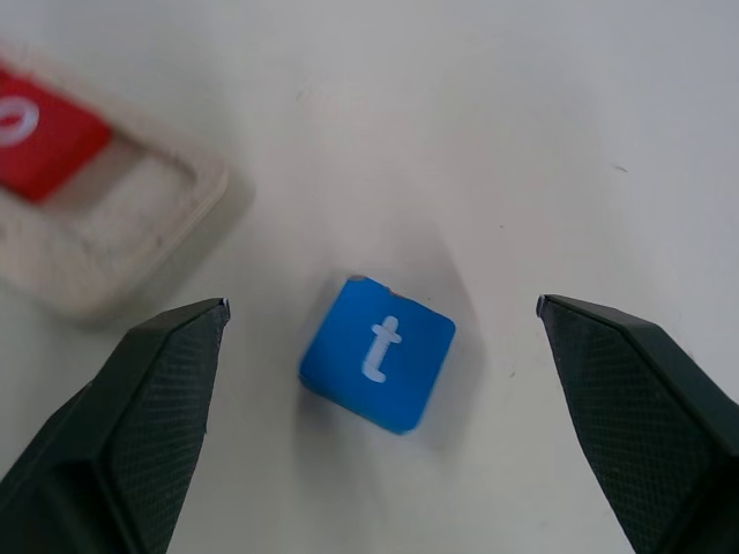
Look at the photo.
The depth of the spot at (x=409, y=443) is 122 millimeters.
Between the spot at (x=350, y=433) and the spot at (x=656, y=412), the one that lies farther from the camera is the spot at (x=350, y=433).
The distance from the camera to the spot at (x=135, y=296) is 125 millimeters.
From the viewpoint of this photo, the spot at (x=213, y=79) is 163 millimeters away.
